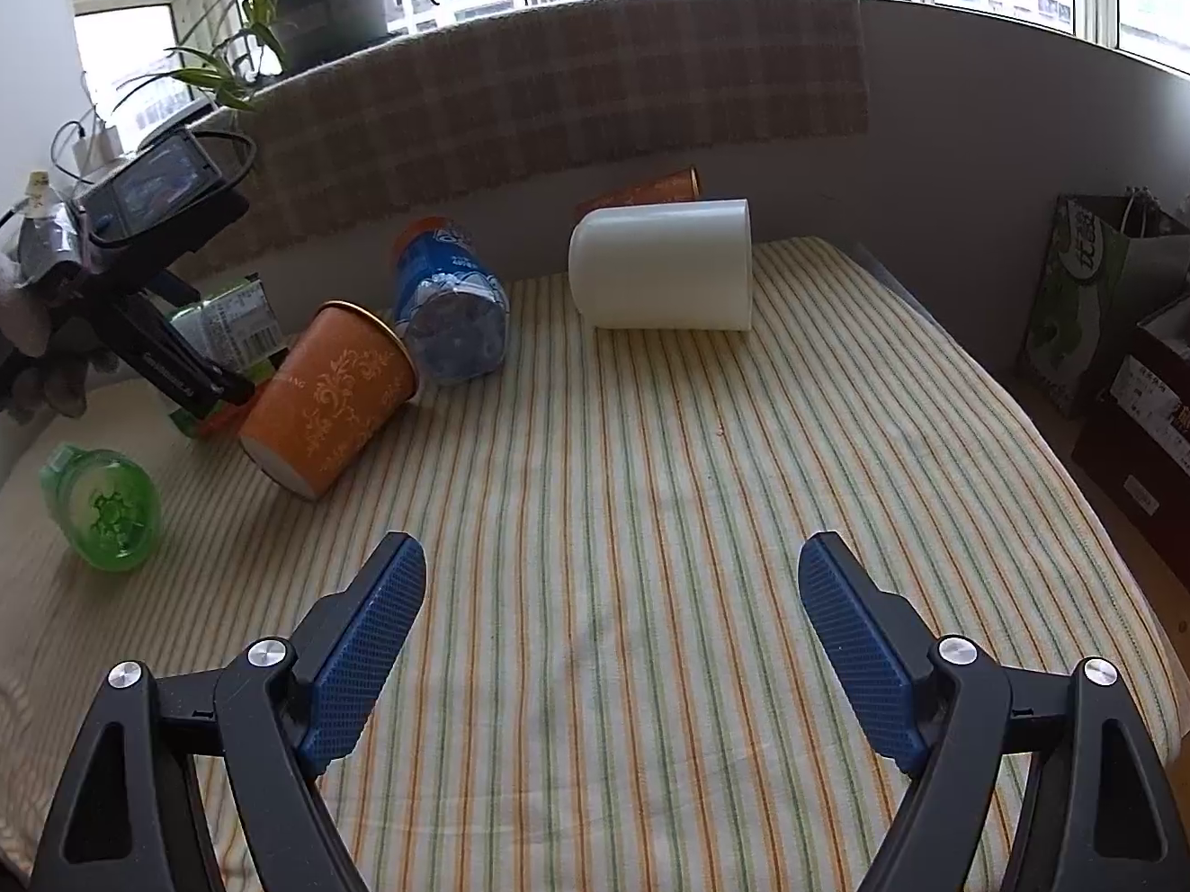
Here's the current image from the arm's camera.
Mirror this picture across its horizontal midline: is the orange paper cup located at column 345, row 379 now right or left of centre? Answer in JSON.
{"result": "left"}
Filling the blank in 'the white cup located at column 675, row 264 is to the ___ of the orange paper cup located at column 345, row 379', which word makes it false, right or left? Answer in JSON.
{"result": "left"}
